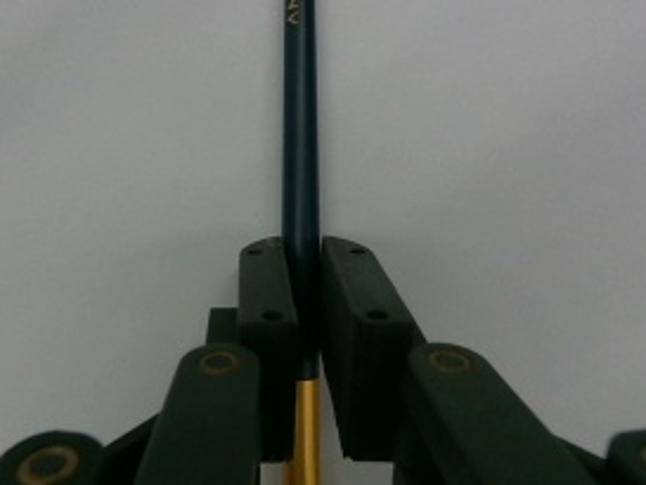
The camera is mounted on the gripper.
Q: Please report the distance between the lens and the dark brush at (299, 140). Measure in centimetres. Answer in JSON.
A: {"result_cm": 11.0}
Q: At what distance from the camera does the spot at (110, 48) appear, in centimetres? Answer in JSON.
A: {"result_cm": 10.6}
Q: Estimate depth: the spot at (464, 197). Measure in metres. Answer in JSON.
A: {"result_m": 0.119}
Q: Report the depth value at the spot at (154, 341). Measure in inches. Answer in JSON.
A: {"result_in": 4.3}
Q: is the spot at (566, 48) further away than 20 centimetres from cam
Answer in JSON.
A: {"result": false}
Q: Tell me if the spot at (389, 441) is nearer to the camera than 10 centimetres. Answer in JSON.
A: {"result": true}
